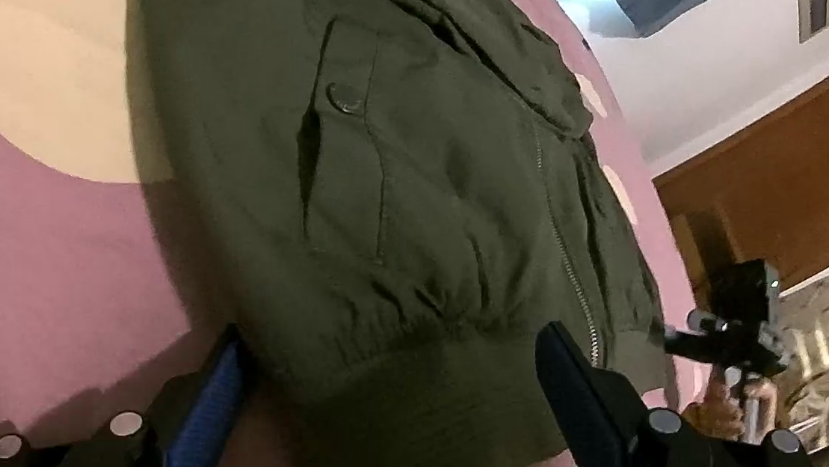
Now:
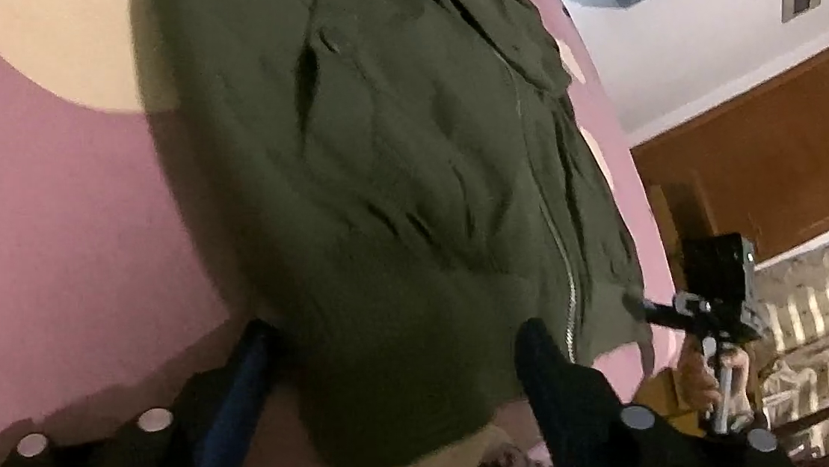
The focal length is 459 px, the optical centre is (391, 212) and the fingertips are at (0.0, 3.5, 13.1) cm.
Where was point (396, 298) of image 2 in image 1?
[403, 378]
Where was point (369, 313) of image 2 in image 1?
[374, 395]
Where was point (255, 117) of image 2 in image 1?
[253, 188]
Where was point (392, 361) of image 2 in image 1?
[398, 443]
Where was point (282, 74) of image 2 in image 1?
[285, 138]
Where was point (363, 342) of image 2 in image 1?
[367, 414]
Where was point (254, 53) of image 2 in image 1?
[255, 115]
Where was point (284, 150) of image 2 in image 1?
[285, 226]
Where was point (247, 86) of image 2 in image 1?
[247, 152]
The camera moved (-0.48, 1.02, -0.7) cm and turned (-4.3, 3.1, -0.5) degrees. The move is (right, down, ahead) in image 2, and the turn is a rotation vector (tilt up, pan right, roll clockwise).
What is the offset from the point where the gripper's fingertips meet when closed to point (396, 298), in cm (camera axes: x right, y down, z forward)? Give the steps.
In image 1: (403, 378)
Lens distortion: too large to triangulate
Estimated depth ≈ 13.3 cm
Right of the camera = (x - centre x) * depth / focal length = (396 - 391) * 13.3 / 459 = 0.1 cm
Down from the camera = (y - centre y) * depth / focal length = (298 - 212) * 13.3 / 459 = 2.5 cm
From the fingertips = (right, down, depth) - fingertips = (0.1, 2.5, 13.3) - (0.0, 3.5, 13.1) = (0.1, -1.0, 0.2) cm
Between the fingers? yes
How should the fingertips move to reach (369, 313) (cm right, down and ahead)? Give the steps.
In image 1: (374, 395)
Lens distortion: too large to triangulate
Estimated depth ≈ 12.6 cm
Right of the camera = (x - centre x) * depth / focal length = (369 - 391) * 12.6 / 459 = -0.6 cm
Down from the camera = (y - centre y) * depth / focal length = (313 - 212) * 12.6 / 459 = 2.8 cm
From the fingertips = (right, down, depth) - fingertips = (-0.6, 2.8, 12.6) - (0.0, 3.5, 13.1) = (-0.6, -0.7, -0.5) cm
Between the fingers? yes
